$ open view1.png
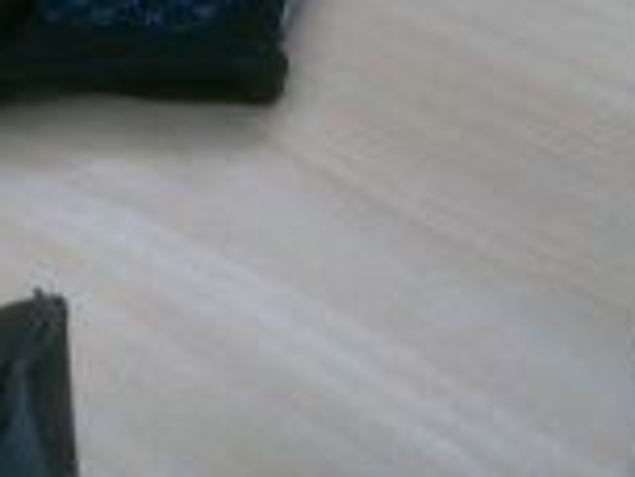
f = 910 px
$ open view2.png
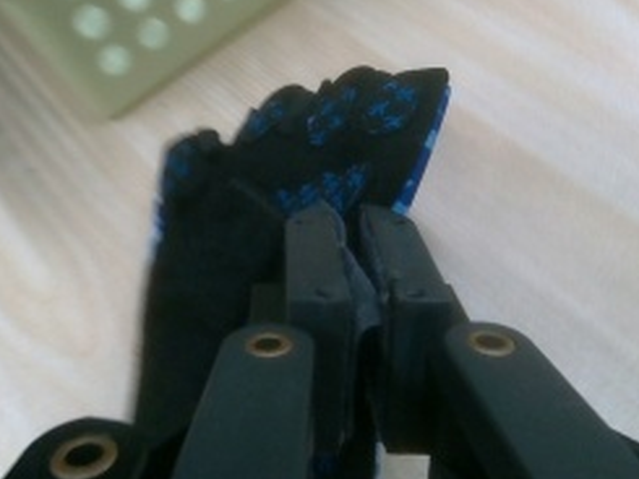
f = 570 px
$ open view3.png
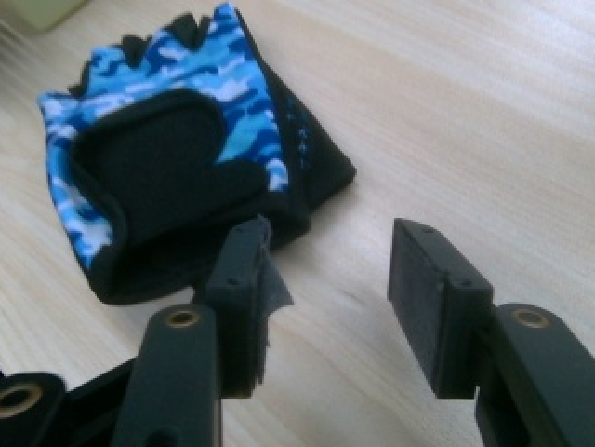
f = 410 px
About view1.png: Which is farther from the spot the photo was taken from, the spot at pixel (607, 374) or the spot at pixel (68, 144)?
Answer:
the spot at pixel (68, 144)
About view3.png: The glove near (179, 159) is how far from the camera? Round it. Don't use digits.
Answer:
five inches
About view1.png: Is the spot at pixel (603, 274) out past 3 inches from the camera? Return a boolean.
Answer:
true
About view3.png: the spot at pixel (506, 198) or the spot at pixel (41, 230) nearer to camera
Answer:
the spot at pixel (506, 198)
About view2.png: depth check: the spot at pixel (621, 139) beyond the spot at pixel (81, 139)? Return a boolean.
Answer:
false
